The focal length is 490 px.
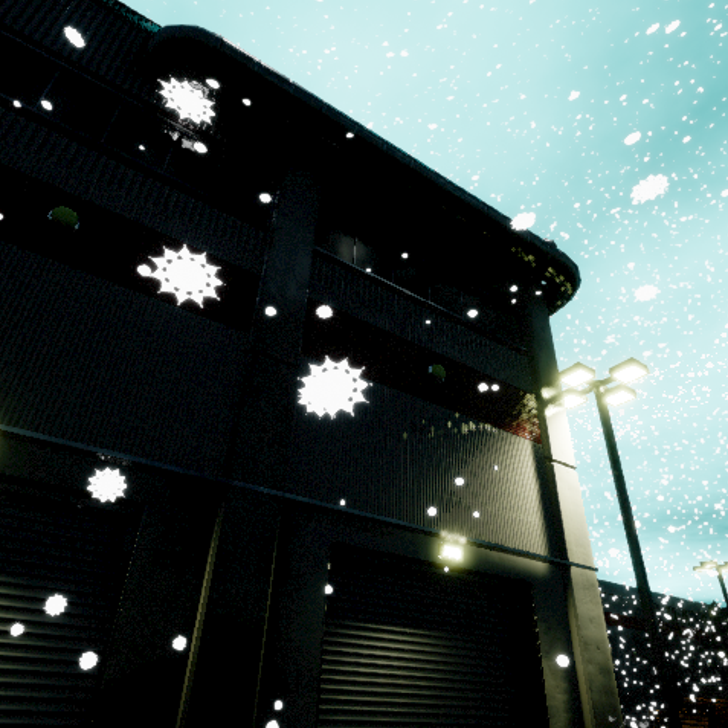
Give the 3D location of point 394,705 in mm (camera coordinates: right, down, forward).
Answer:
(519, 5731, 7702)

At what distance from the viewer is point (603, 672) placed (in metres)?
9.88

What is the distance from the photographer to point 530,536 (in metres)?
10.9

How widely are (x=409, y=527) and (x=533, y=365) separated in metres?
7.01

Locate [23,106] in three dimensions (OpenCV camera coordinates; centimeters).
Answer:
(-606, -454, 885)

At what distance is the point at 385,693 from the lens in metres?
7.71

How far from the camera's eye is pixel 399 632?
8.37m

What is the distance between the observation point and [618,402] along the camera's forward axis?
46.8ft

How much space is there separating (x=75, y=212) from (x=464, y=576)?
995 cm

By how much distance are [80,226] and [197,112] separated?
8.01 meters

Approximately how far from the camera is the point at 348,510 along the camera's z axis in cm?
830

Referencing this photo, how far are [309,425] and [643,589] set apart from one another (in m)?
8.34

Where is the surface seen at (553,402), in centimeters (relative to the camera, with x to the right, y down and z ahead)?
(512, 111, 1345)

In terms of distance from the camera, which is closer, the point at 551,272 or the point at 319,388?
the point at 319,388

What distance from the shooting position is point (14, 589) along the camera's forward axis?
5.76 m

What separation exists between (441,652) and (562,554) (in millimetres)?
4001

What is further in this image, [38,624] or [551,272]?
[551,272]

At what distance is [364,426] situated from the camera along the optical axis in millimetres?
9707

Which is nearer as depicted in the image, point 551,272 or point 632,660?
point 551,272

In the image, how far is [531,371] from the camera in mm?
13899

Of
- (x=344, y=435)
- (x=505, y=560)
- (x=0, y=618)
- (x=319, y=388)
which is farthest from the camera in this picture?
(x=505, y=560)

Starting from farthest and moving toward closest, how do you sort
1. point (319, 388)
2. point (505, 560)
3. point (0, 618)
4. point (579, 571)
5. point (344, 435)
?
point (579, 571) → point (505, 560) → point (344, 435) → point (0, 618) → point (319, 388)

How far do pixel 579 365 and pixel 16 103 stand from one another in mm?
13236
